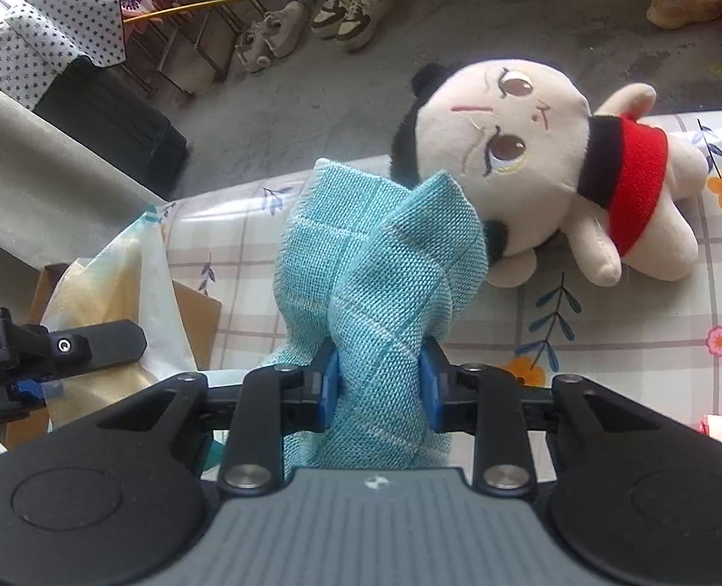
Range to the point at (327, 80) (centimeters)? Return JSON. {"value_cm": 118}
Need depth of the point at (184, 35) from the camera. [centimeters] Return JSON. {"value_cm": 156}
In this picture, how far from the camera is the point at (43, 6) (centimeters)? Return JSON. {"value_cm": 81}
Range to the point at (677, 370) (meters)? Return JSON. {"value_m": 0.23}
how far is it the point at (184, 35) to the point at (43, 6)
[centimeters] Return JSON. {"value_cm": 82}
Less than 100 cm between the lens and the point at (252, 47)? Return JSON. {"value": false}
